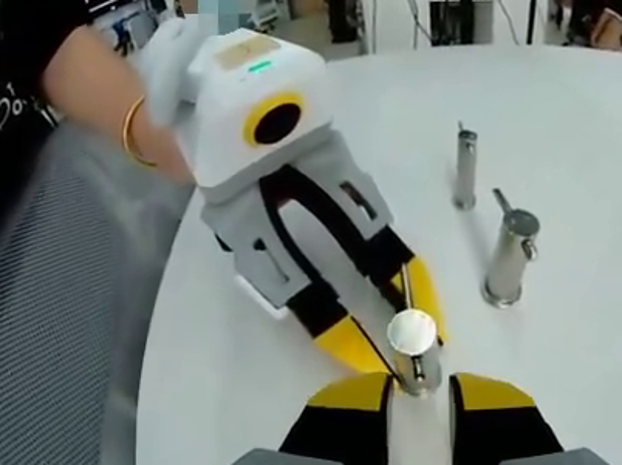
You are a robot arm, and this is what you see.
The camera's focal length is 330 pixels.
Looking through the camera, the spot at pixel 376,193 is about 172mm away.
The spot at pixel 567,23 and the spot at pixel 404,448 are 2523mm apart.
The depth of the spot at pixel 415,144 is 300mm.
